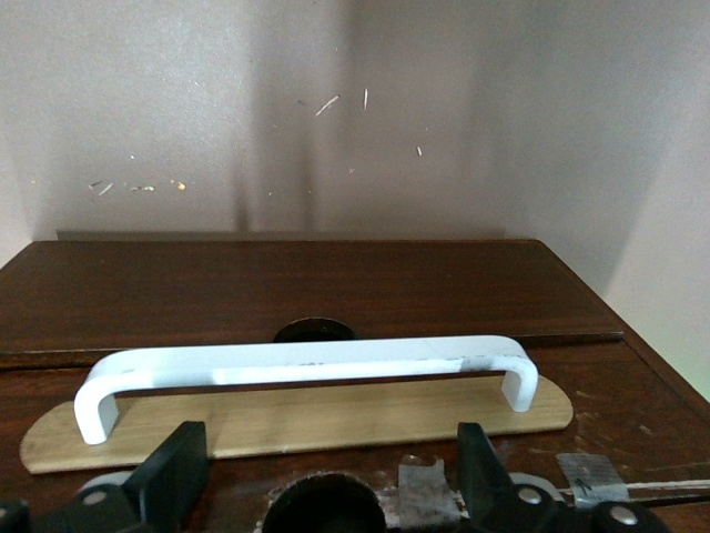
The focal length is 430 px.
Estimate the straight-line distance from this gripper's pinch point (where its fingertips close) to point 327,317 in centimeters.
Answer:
6.5

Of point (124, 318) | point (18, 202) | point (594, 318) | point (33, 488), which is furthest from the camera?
point (18, 202)

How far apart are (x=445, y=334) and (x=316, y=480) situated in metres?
0.09

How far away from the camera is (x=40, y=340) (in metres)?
0.19

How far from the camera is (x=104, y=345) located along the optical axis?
18.6 centimetres

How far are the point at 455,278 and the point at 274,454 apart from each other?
15.0 cm

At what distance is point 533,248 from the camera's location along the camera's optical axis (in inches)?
11.90

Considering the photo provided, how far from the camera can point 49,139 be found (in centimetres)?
23.9

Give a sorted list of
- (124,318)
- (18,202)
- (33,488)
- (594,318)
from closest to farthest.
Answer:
(33,488)
(124,318)
(594,318)
(18,202)

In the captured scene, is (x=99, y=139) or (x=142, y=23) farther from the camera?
(x=99, y=139)

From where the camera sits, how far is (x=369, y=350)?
15.2 centimetres

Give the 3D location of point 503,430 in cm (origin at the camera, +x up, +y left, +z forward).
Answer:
(-6.1, -5.5, 16.4)

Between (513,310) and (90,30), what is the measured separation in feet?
0.86

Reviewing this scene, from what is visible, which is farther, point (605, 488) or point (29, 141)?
point (29, 141)

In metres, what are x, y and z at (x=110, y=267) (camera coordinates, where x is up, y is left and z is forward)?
(0.002, 0.141, 0.242)

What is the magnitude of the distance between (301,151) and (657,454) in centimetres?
23.0

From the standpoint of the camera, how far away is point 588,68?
261mm

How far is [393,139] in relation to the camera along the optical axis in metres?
0.27

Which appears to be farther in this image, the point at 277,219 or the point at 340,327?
the point at 277,219

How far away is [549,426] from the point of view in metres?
0.17

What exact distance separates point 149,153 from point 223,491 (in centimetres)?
19.6

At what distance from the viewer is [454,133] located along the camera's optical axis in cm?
27.1

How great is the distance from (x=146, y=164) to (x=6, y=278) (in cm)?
9.5

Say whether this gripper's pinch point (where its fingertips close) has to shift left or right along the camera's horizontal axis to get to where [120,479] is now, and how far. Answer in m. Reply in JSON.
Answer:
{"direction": "left", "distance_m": 0.068}

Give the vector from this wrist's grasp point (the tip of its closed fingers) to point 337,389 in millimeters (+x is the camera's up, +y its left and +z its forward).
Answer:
(14, -2, 10)

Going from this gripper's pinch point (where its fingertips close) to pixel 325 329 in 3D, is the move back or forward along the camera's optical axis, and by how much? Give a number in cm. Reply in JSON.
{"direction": "forward", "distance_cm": 4.3}

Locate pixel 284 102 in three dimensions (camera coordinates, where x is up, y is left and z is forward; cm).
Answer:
(9.7, 4.3, 24.7)
